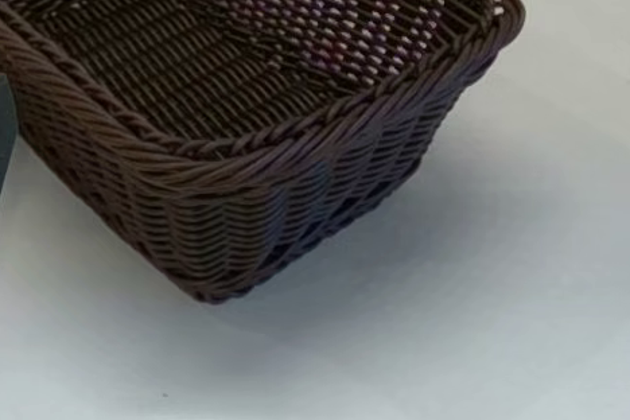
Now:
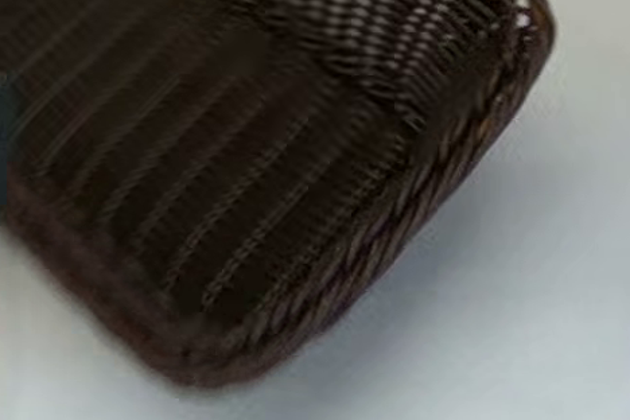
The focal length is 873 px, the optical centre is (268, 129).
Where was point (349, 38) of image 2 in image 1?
[352, 71]
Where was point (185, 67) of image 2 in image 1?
[203, 86]
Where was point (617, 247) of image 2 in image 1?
[585, 263]
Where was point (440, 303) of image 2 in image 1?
[409, 285]
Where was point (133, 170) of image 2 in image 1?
hidden
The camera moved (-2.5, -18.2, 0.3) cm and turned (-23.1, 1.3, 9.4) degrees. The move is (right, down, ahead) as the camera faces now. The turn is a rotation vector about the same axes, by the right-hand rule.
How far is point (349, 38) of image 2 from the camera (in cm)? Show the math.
In image 1: (352, 71)
Lens distortion: small
Without the rotation = (352, 71) rotated by (23.1, -1.3, -9.4) degrees = (297, -325)
Shift in y = -325 - 38 = -363 px
Pixels from centre = -325 - 129 = -454 px
Depth = (focal length * move down - pixels from centre * move ahead) / shift = (873 * (-18.2) - (-454) * 0.3) / (-363) = (-15888.6 - (-136.2)) / (-363) = -15752.4 / (-363) = 43.4 cm
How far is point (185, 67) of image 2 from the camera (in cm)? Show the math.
In image 1: (203, 86)
Lens distortion: small
Without the rotation = (203, 86) rotated by (23.1, -1.3, -9.4) degrees = (137, -279)
Shift in y = -279 - 67 = -346 px
Pixels from centre = -279 - 129 = -408 px
Depth = (focal length * move down - pixels from centre * move ahead) / shift = (873 * (-18.2) - (-408) * 0.3) / (-346) = (-15888.6 - (-122.4)) / (-346) = -15766.2 / (-346) = 45.6 cm
